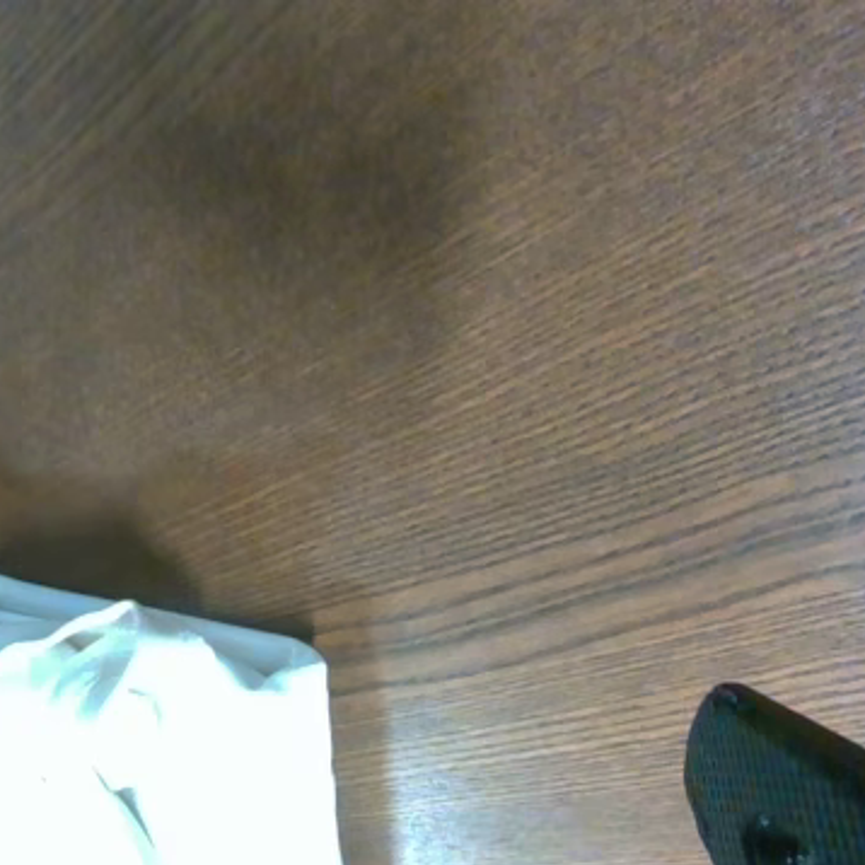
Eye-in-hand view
[request] Give the up/down error between the gripper's forward axis and the white cloth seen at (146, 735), measured in the wrist camera view. Measure in inches.
[reply] 4 inches down
[request] Along the line the hand is pointing, how far ahead of the fingertips does the white cloth lie? Measure in inches.
[reply] roughly 4 inches
[request] The white cloth, left of the hand or right of it?
[reply] left
